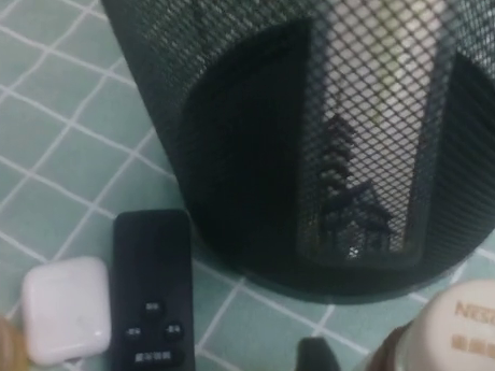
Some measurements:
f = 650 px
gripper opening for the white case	4.4 centimeters.
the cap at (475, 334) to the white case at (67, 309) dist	22.8 centimeters.
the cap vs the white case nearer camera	The cap.
